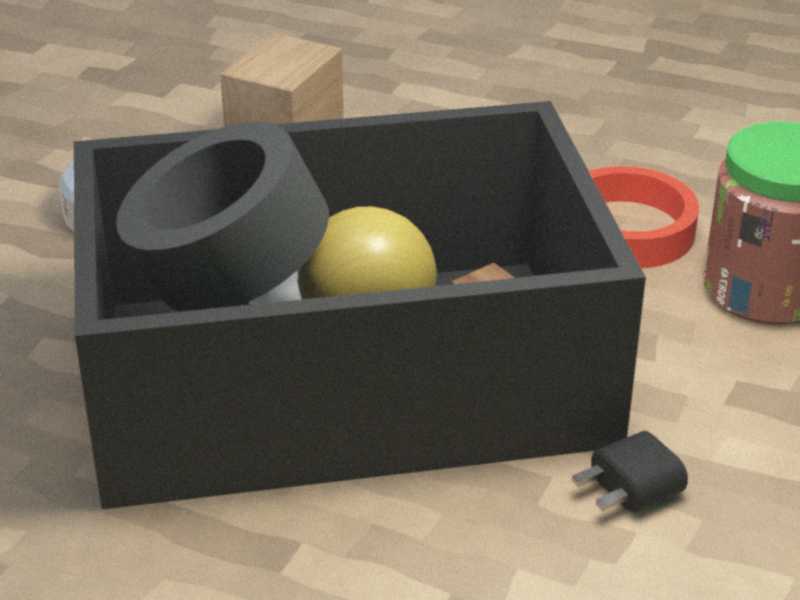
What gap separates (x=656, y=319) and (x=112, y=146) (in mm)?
361

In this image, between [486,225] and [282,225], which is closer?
[282,225]

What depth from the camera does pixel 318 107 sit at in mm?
1102

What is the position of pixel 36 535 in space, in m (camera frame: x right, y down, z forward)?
(-0.196, 0.127, 0.819)

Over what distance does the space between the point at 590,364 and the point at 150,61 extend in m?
0.589

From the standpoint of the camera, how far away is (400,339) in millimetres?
803

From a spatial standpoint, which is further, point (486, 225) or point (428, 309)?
point (486, 225)

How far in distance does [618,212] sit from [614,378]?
26.3cm

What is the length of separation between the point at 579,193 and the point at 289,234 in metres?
0.179

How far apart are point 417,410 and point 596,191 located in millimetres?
168

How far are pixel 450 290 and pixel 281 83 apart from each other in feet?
1.064

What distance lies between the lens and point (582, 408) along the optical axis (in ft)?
2.803

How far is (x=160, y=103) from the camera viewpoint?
3.986 ft

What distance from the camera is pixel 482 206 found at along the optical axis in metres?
0.992

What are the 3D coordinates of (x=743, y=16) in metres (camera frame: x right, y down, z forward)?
(0.305, -0.252, 1.347)

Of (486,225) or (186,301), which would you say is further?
(486,225)

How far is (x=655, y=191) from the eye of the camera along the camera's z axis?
1081mm

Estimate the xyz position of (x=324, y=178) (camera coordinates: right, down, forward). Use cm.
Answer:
(-4.8, -7.7, 95.8)

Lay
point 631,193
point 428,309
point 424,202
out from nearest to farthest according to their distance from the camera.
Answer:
1. point 428,309
2. point 424,202
3. point 631,193

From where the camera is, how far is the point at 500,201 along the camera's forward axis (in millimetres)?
992

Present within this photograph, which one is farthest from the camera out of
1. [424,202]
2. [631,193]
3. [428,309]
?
[631,193]

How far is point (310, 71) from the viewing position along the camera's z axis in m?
1.080

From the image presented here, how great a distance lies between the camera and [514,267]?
40.23 inches
